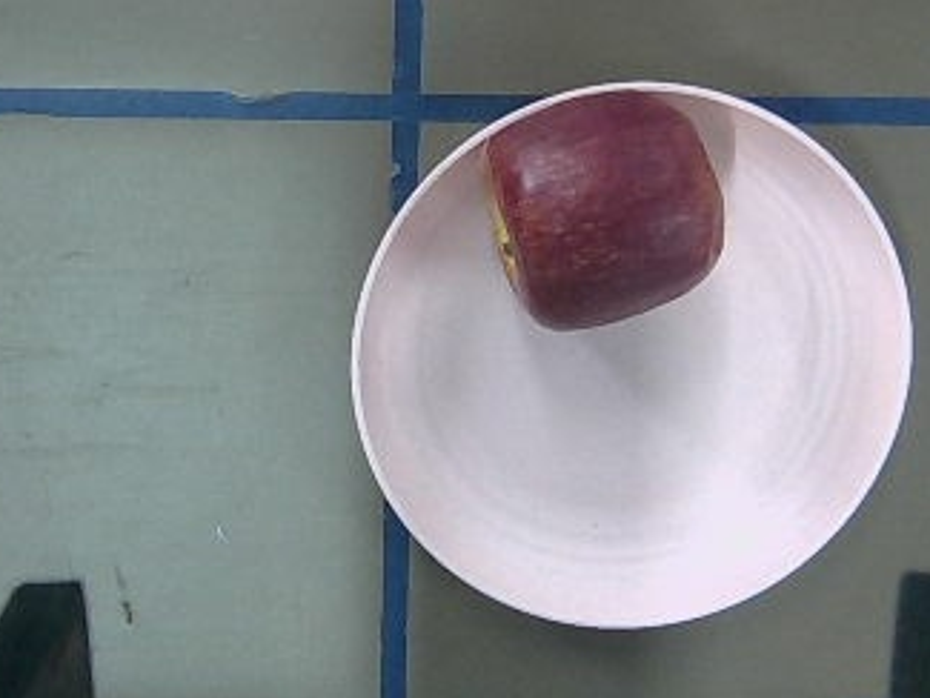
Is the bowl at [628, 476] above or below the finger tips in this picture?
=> above
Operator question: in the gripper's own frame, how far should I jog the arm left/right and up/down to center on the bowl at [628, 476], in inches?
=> 2.7 in to the right / 4.0 in down
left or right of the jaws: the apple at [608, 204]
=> right
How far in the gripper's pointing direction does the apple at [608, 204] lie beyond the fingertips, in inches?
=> 9.9 in
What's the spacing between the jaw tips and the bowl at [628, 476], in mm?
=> 352 mm
